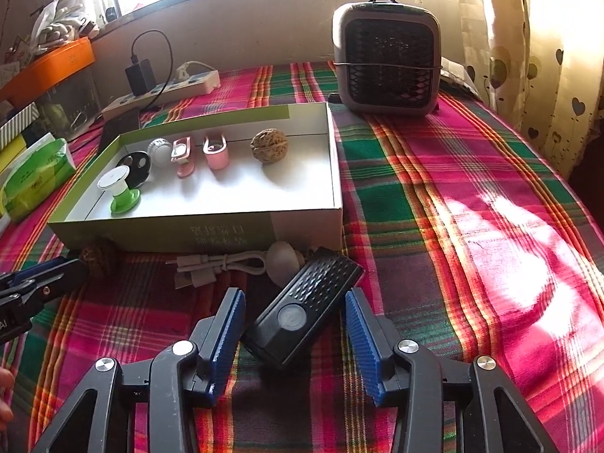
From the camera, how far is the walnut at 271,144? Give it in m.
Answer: about 0.216 m
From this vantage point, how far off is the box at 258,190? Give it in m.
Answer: about 0.209 m
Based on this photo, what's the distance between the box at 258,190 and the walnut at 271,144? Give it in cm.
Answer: about 4.1 cm
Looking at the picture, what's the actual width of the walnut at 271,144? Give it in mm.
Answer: about 31 mm
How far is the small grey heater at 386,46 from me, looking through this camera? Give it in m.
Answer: about 0.221 m
